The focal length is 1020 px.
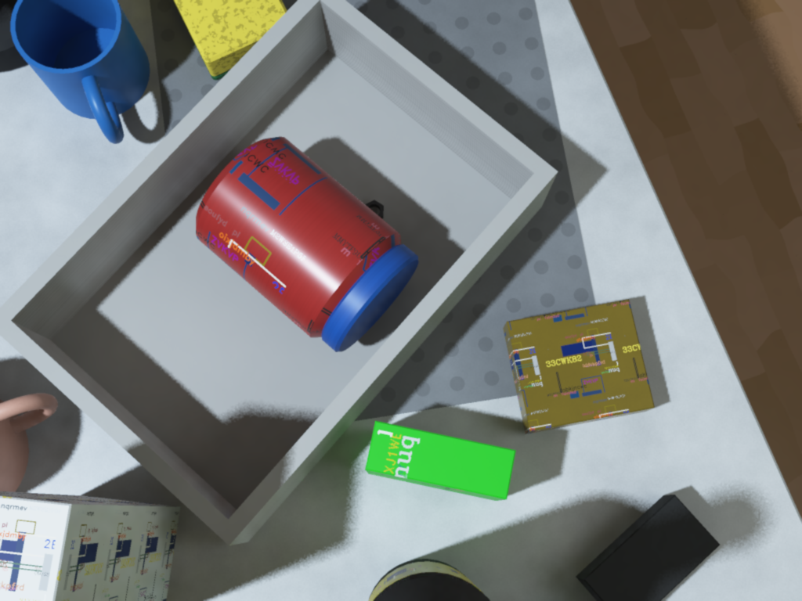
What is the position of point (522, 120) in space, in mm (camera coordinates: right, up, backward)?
(86, 127, -721)

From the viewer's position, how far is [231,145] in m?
0.71

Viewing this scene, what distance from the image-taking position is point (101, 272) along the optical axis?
0.68m

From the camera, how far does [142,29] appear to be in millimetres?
736

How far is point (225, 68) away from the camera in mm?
716

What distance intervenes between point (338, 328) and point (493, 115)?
8.21 inches

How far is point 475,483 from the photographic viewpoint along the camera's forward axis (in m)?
0.60

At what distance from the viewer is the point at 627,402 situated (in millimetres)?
654

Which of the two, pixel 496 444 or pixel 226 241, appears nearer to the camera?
pixel 226 241

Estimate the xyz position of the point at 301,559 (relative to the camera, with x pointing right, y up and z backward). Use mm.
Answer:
(-65, -168, -660)

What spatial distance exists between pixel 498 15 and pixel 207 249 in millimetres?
268

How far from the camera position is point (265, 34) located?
25.71 inches

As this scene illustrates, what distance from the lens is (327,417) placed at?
1.980 feet

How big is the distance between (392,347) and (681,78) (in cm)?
92.4

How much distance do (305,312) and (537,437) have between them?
17.9cm

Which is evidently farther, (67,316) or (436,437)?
(67,316)

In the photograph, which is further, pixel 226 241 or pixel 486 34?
pixel 486 34

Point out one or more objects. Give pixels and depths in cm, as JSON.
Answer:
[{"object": "jar", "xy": [304, 242], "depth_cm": 61.0}, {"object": "mug", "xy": [76, 45], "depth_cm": 72.9}]
